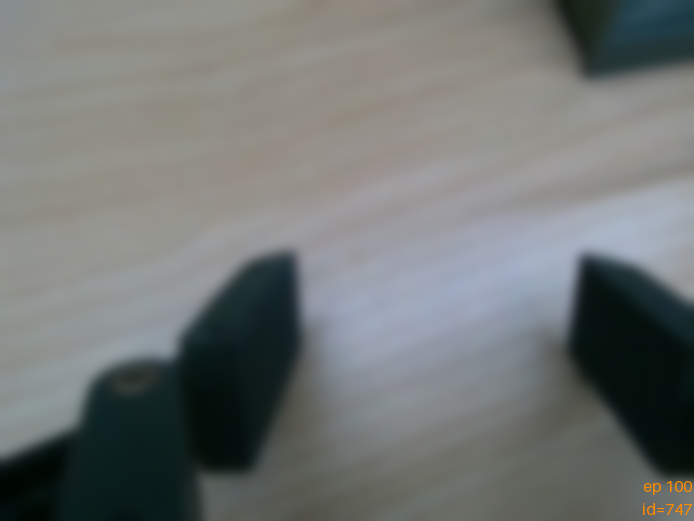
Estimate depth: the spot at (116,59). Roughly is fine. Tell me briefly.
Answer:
Maybe 0.17 metres.
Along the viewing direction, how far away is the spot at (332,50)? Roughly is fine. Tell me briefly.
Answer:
Roughly 0.16 metres.
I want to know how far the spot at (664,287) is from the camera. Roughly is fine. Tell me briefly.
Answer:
Approximately 0.07 metres.
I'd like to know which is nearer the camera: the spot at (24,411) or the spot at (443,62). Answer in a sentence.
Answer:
The spot at (24,411) sits closer.
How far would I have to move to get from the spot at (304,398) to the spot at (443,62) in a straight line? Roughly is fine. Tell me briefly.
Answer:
Around 0.12 metres.
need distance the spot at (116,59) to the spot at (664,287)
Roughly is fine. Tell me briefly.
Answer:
Roughly 0.18 metres.
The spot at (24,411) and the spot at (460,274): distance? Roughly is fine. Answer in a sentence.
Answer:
I get 0.10 metres.
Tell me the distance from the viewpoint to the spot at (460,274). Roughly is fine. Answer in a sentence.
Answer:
It's 0.12 metres away.
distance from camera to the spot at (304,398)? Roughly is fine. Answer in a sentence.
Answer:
Its depth is about 0.11 metres.
